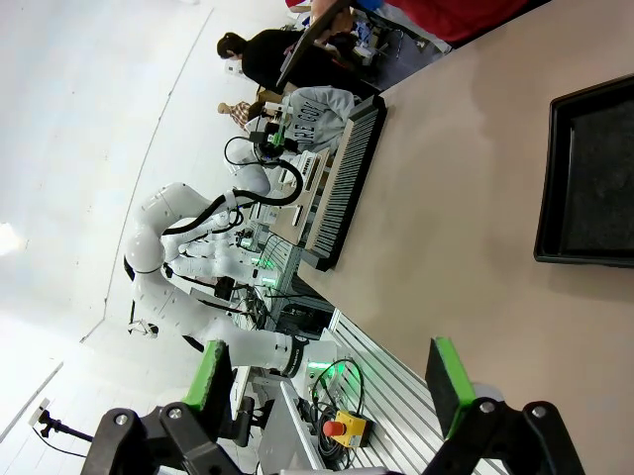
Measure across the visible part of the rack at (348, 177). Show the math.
Real size ≈ 48.0 cm
Opposite edges: (315, 269), (375, 95)
Size in the image = √((375 − 315)² + (269 − 95)²) = 184 px
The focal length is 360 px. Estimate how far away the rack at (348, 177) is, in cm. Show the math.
Depth = focal length × real size / size in the image = 360 × 48.0 / 184 = 93.9 cm
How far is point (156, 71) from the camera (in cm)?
440.9
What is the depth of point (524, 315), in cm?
33.0
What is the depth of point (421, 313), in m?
0.513
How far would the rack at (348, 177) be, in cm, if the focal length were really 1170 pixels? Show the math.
Depth = focal length × real size / size in the image = 1170 × 48.0 / 184 = 305.2 cm
